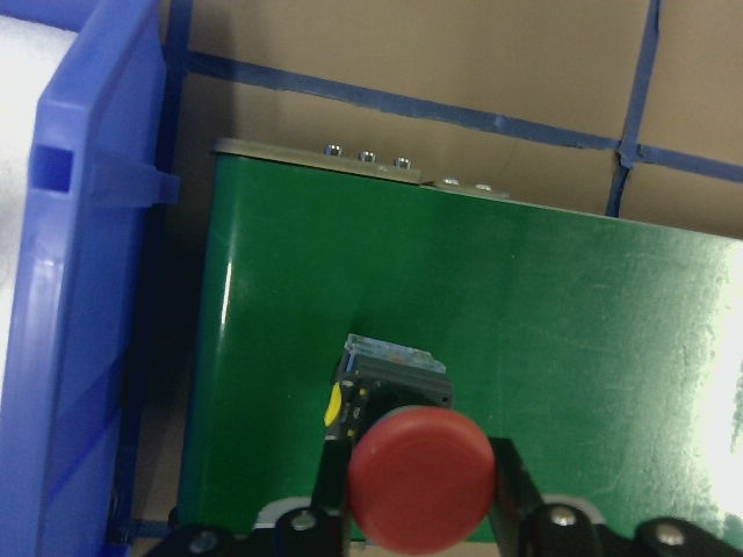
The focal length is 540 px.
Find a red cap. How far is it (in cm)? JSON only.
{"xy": [422, 469], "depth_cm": 12.8}
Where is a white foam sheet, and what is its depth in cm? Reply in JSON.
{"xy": [31, 46], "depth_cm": 22.4}
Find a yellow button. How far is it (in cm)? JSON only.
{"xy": [337, 399], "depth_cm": 16.5}
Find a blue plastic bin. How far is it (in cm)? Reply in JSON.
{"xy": [94, 179], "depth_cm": 14.4}
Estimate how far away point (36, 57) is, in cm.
22.4
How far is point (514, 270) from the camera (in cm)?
22.3
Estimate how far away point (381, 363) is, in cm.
16.7
